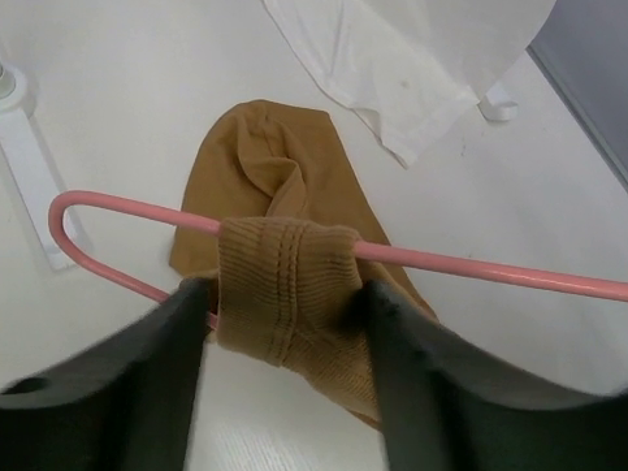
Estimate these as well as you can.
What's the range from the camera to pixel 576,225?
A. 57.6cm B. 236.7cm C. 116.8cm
A.
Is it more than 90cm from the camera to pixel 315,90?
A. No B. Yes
A.
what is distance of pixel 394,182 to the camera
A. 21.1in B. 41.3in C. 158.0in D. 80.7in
A.
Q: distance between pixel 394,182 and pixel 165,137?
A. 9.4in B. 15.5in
A.
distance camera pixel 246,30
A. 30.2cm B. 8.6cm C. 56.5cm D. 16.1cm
C.
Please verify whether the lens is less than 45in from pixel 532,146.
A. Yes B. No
A.
